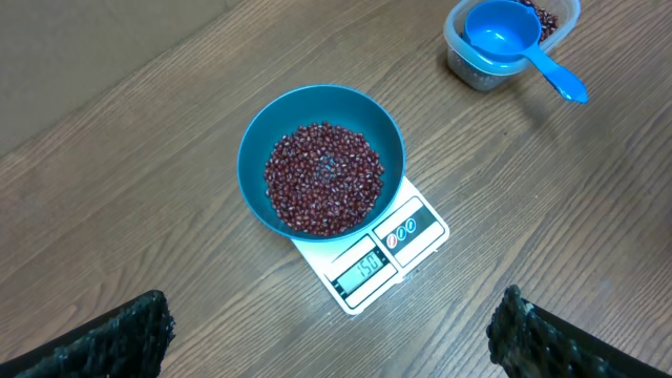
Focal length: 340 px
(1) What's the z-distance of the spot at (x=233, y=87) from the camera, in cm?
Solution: Approximately 49.7 centimeters
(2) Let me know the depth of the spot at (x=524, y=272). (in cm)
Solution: Approximately 38.9 centimeters
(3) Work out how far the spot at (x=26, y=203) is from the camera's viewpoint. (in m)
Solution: Approximately 0.459 meters
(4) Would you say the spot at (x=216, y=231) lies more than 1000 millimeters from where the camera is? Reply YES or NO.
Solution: NO
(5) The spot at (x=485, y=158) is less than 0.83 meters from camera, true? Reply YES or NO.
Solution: YES
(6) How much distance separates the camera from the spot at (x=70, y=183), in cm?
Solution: Approximately 46.4 centimeters
